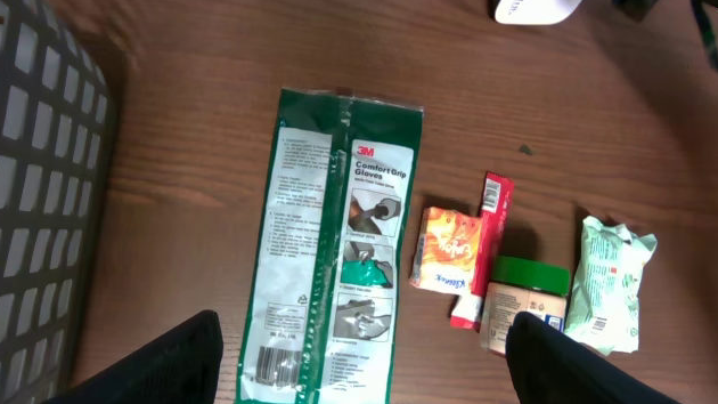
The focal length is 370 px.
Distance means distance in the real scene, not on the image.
<question>Please compute the straight-line distance between the spot at pixel (284, 33) and the spot at pixel (657, 251). Round it.</question>
<answer>46 centimeters</answer>
<question>The spot at pixel (192, 361) vs the spot at pixel (448, 65): is the first one farther from the camera?</question>
<answer>No</answer>
<question>What's the camera depth reading for the spot at pixel (598, 376)? Round it.</question>
<answer>Its depth is about 6 centimeters.</answer>
<question>i need the depth for the spot at pixel (666, 148)
Round it.</question>
<answer>I'd say 42 centimeters.</answer>
<question>Can you tell me whether the spot at pixel (559, 389) or the spot at pixel (284, 33) is closer to the camera?</question>
<answer>Should be the spot at pixel (559, 389).</answer>
<question>What distance separates the spot at pixel (657, 251) from the camera? Round it.</question>
<answer>Looks like 40 centimeters.</answer>
<question>What distance is there between the spot at pixel (192, 361) and the spot at pixel (666, 148)? Round it.</question>
<answer>About 52 centimeters.</answer>
